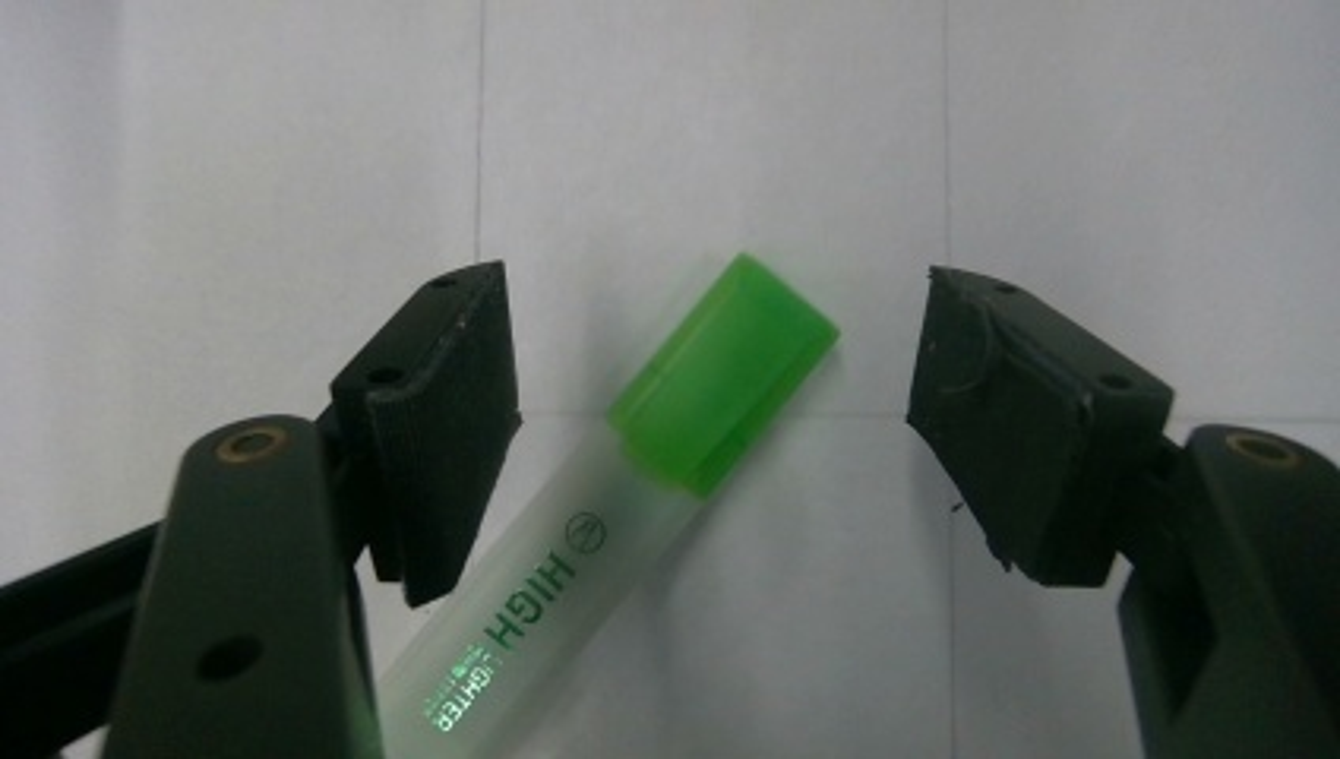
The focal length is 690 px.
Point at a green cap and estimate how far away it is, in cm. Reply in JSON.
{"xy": [725, 374], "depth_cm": 12.1}
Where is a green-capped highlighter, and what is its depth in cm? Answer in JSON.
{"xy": [633, 488], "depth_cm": 12.0}
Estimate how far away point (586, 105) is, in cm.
13.7
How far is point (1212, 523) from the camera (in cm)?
6.5
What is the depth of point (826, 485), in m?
0.132
